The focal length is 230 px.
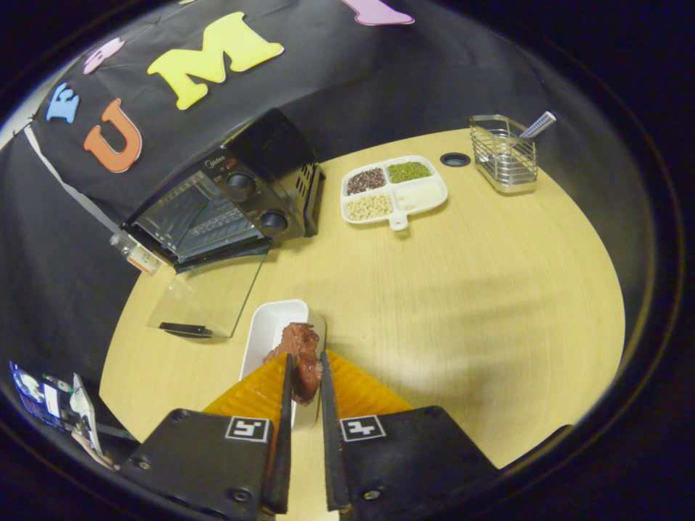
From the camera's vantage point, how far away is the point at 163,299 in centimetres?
41.3

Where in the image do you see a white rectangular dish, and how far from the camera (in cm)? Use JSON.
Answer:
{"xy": [267, 335], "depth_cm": 23.3}

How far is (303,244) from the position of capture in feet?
1.160

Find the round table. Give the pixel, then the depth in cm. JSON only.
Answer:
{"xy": [489, 304], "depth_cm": 20.4}

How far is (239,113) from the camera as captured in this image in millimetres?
443

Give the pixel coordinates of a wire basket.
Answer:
(504, 156)

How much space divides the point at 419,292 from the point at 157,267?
0.716 m

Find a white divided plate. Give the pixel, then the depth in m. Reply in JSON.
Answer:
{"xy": [431, 194], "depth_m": 0.303}

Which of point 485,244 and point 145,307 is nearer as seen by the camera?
point 485,244

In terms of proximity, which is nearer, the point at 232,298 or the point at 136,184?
the point at 232,298

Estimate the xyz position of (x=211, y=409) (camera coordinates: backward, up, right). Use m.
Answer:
(-0.065, -0.073, -0.053)

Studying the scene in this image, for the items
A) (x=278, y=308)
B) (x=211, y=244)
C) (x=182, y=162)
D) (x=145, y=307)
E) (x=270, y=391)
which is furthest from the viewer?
(x=182, y=162)

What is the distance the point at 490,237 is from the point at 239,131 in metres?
0.347

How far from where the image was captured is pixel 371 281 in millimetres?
276

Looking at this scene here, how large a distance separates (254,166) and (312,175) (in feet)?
0.583

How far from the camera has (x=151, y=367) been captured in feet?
0.955

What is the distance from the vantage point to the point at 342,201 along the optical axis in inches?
14.18

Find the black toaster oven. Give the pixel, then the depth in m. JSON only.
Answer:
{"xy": [245, 202], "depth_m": 0.270}

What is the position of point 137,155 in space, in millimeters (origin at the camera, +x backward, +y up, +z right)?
(-444, 418, -665)

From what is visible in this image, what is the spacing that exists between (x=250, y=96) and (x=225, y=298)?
1.844ft

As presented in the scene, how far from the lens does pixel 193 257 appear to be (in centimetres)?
39.5

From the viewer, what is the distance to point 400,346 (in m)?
0.213
